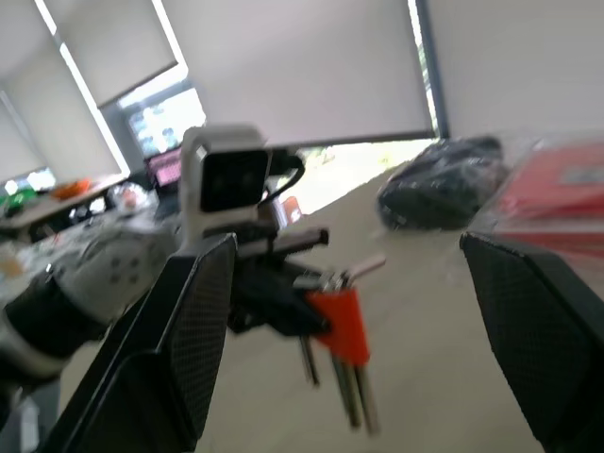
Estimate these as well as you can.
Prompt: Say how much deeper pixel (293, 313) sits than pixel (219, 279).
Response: 0.071 metres

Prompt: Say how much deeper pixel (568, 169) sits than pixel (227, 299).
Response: 0.383 metres

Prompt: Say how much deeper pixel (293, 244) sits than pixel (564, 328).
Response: 0.162 metres

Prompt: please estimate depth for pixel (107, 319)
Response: 0.257 metres

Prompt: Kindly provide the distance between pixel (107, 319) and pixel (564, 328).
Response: 0.268 metres

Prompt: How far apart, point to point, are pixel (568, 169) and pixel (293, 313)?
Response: 0.489 metres

